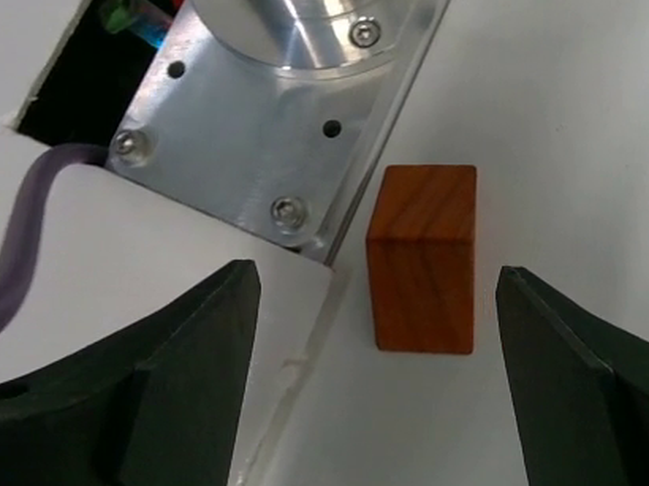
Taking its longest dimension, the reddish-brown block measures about 6 cm.
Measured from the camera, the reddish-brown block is 17 cm away.
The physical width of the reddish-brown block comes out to 3 cm.
